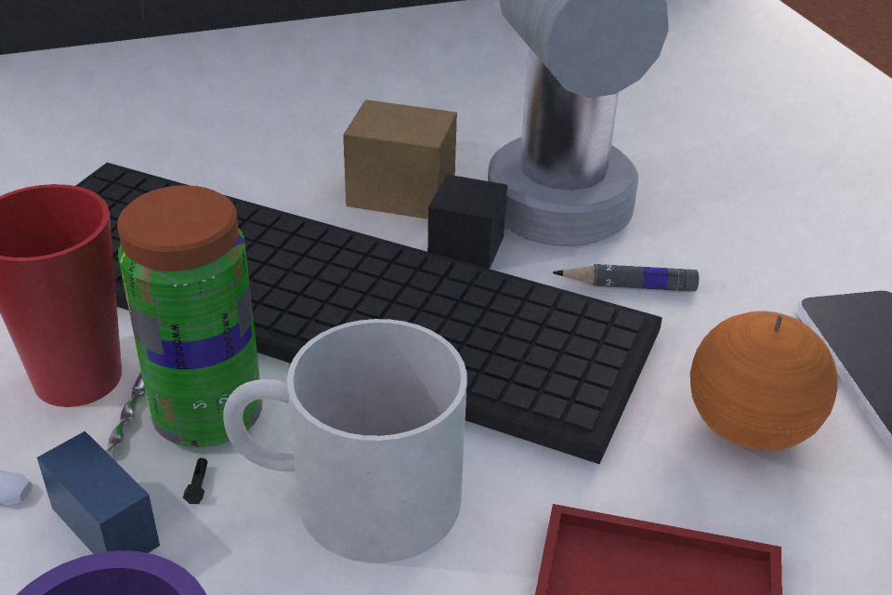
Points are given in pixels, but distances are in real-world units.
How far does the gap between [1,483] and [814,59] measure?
31.75 inches

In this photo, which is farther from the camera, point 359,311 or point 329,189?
point 329,189

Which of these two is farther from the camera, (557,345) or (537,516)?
(557,345)

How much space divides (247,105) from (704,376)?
1.640 feet

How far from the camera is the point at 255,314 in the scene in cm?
67.8

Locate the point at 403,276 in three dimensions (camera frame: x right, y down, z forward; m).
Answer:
(-0.028, -0.014, 0.713)

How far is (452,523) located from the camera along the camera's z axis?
0.57 m

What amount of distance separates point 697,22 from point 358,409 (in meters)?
0.66

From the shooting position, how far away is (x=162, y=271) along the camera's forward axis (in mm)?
534

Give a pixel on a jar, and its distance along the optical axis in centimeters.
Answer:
(189, 310), 54.4 centimeters

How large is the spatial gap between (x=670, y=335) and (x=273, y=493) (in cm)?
27.6

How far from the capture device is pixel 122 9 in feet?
3.29

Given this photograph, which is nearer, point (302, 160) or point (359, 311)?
point (359, 311)

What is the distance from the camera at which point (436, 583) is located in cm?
54.2

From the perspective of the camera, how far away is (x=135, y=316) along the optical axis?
559mm

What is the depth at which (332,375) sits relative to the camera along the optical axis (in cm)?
57.3

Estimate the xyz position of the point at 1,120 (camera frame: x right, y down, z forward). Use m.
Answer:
(-0.368, -0.147, 0.896)

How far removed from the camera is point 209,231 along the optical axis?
0.54 metres
